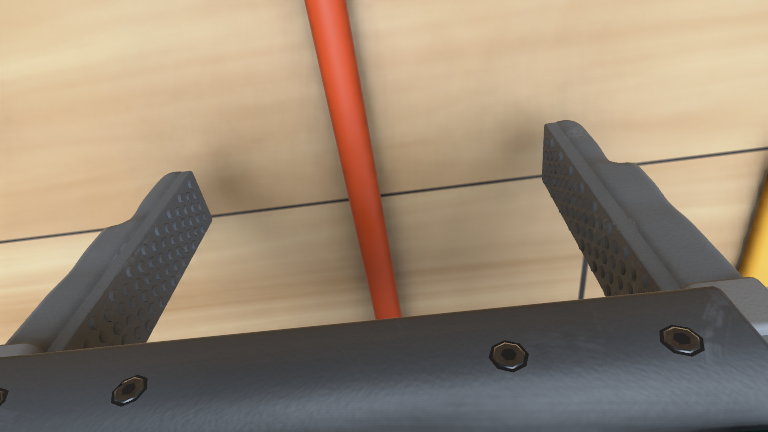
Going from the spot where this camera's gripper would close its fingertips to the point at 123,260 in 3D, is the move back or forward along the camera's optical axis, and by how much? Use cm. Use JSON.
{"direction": "back", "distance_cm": 3.9}

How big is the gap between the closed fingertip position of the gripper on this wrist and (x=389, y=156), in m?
0.024

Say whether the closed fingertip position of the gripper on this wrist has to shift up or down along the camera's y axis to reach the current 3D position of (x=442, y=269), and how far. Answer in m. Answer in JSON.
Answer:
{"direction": "down", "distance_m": 0.037}

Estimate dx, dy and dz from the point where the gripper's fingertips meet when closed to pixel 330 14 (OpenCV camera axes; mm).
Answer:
(-10, -44, -17)

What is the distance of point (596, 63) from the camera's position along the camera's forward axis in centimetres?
15.4

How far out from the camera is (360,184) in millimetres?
167

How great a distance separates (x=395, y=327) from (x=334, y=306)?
0.511 feet

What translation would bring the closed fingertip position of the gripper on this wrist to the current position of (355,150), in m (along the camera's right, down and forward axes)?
(-0.004, -0.009, 0.007)

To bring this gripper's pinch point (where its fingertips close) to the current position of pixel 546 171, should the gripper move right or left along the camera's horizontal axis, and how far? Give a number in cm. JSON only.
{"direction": "right", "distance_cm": 5.5}

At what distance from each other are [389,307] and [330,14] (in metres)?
0.119

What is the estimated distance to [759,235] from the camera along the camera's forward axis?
186 mm

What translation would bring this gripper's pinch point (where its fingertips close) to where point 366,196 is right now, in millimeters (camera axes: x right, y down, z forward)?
(-1, 6, 18)

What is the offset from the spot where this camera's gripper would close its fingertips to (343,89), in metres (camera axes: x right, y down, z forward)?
(-0.007, -0.026, -0.005)

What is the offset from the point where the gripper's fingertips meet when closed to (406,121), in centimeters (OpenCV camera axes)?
(1.3, -2.0, 1.4)

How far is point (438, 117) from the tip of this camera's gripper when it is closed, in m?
0.035

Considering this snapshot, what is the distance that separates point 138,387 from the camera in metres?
0.063

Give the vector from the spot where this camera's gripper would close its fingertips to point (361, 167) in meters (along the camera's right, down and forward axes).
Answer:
(-0.002, -0.003, 0.011)

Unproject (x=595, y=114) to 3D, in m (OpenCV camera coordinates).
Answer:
(0.074, -0.036, 0.164)

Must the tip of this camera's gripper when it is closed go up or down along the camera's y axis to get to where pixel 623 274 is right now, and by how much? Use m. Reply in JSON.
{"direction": "down", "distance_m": 0.025}

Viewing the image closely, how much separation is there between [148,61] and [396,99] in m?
0.083
